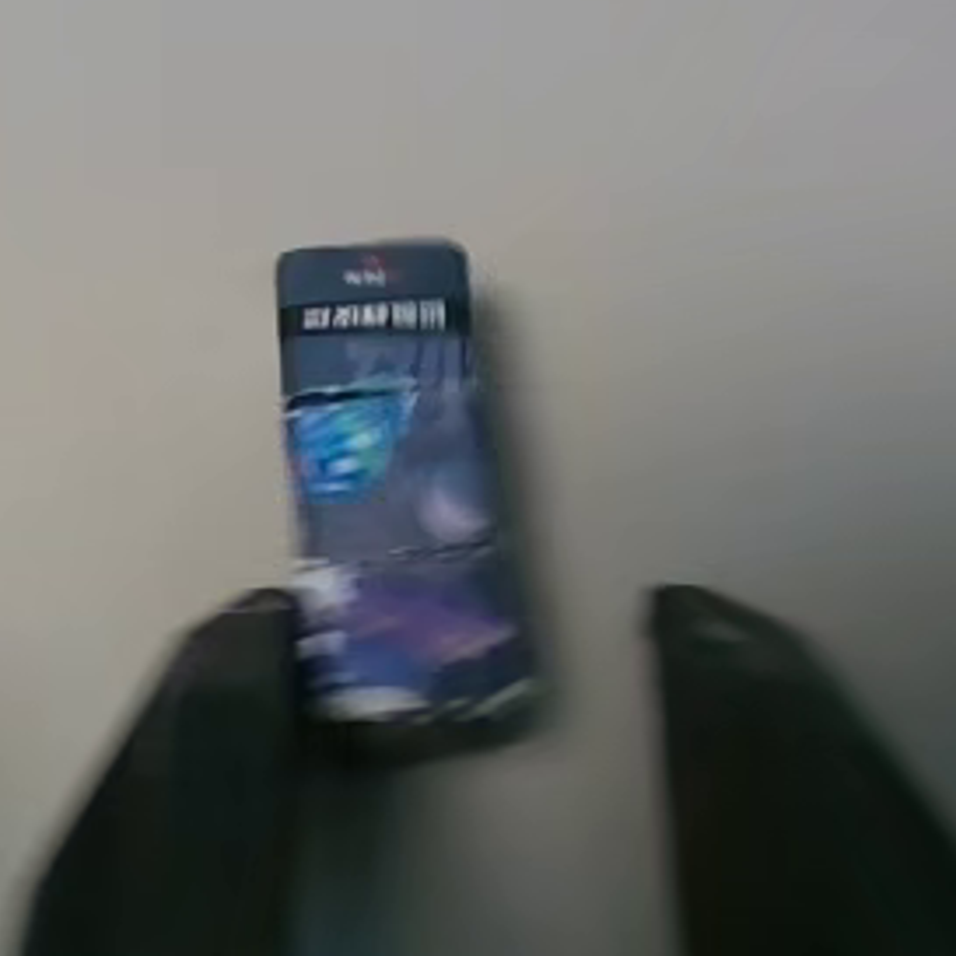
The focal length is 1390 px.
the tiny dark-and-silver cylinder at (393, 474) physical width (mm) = 16
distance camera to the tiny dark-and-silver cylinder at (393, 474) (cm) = 10.2
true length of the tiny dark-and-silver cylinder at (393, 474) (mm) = 40
